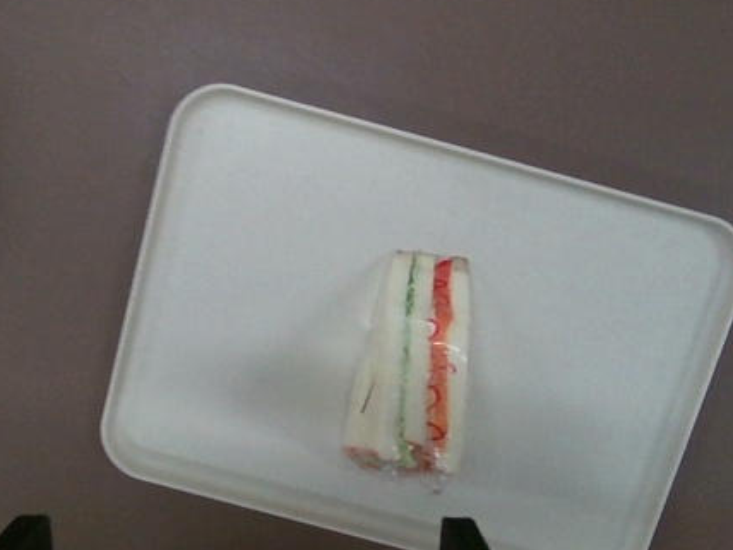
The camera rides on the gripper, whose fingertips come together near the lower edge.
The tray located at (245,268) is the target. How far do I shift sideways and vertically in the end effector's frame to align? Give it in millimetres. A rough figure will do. 22 mm left / 36 mm up
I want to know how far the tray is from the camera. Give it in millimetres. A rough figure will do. approximately 427 mm
